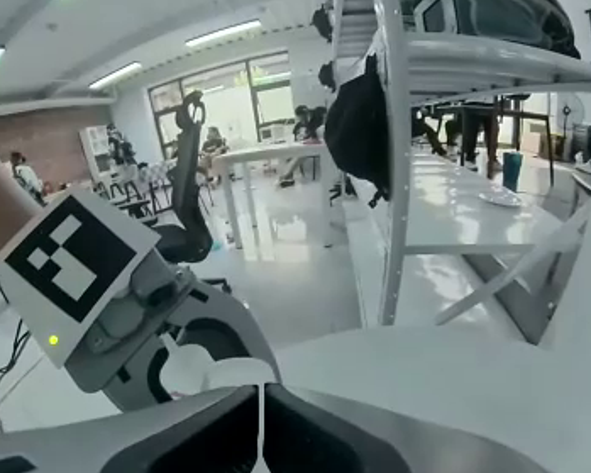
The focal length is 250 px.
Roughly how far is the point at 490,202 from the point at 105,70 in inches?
216.37

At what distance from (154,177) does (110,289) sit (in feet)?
12.24

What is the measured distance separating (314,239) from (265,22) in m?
3.84

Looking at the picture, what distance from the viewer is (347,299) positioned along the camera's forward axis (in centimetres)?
147.8

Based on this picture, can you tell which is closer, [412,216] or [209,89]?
[412,216]

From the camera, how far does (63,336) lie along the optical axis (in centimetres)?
9.1

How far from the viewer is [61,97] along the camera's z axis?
3.45 metres

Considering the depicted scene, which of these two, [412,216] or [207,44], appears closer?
[412,216]

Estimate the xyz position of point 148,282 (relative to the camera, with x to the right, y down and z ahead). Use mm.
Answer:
(-84, 25, 129)

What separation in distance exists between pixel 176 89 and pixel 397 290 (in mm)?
5616

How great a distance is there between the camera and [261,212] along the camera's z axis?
9.891ft

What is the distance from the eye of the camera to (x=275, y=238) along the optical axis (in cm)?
234.8

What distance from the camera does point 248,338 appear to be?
17.7 centimetres

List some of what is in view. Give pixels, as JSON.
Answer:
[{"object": "lid", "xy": [220, 375]}]

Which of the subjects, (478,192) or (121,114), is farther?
(121,114)

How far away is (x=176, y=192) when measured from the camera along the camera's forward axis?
1170mm

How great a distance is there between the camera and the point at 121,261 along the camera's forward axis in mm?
122

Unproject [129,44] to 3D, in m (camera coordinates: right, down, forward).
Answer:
(-2.397, -2.998, 2.926)
